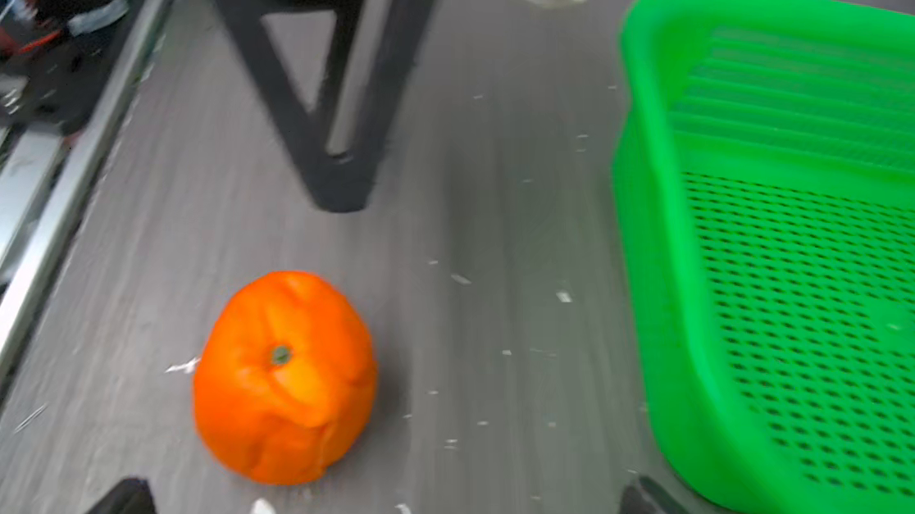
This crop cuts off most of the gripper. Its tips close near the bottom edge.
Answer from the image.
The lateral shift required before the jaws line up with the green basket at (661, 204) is ten centimetres to the right.
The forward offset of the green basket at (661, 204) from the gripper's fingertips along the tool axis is thirteen centimetres.
